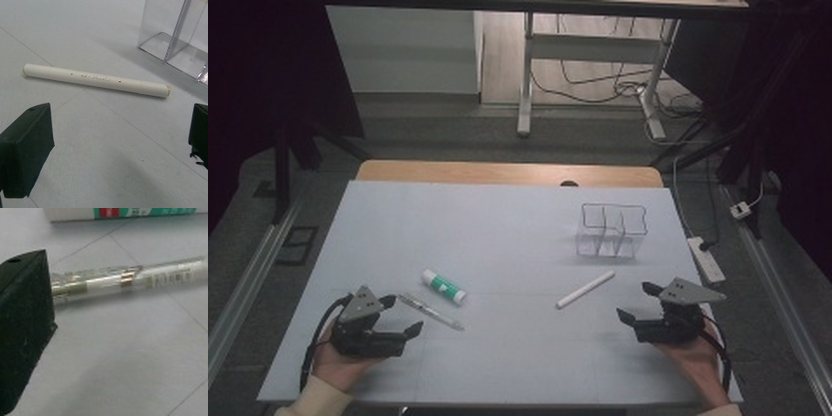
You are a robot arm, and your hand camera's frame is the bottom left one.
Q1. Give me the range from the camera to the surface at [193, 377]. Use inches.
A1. Around 5.3 inches

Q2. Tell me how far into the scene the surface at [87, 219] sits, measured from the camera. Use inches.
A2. Around 6.9 inches

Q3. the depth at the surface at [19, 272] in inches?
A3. Around 3.6 inches

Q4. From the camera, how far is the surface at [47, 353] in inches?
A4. Around 5.7 inches

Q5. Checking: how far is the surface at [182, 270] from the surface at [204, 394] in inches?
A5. Around 2.3 inches

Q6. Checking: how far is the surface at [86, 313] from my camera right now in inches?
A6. Around 6.0 inches

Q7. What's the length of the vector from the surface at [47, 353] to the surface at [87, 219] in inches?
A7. Around 3.0 inches

